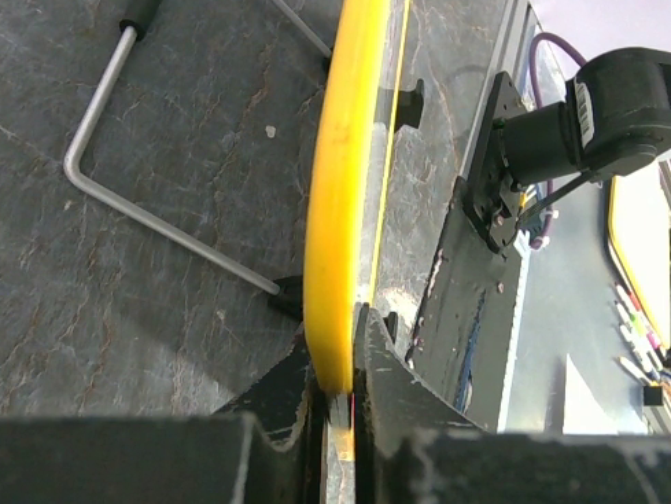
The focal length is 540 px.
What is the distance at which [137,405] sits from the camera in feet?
0.63

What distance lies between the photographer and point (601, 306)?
0.67 m

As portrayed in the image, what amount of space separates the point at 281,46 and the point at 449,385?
23.3cm

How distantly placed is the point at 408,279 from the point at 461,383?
0.08 meters

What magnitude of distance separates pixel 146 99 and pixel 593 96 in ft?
1.07

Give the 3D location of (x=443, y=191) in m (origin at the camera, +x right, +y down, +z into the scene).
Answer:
(0.082, -0.045, 0.402)

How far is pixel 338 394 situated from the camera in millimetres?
90

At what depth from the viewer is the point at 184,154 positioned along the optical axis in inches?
8.99

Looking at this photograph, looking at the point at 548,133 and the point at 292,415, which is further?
the point at 548,133

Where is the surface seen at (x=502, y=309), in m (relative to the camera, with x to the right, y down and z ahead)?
(0.136, 0.047, 0.434)

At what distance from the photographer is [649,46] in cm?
68.5

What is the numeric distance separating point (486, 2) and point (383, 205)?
1.147 ft

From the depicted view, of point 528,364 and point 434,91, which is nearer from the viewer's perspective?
point 434,91

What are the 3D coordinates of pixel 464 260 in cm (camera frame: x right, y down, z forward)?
(9.7, 0.6, 40.3)

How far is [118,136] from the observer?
0.21 meters

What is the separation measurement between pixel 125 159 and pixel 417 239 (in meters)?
0.21

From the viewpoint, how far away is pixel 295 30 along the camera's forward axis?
0.990 feet

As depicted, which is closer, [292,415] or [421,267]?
[292,415]

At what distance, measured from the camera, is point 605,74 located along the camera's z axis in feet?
1.27

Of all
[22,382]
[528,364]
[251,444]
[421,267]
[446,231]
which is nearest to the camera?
[251,444]

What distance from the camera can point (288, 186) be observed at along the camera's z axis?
274 mm

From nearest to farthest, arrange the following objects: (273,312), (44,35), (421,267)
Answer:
(44,35) < (273,312) < (421,267)
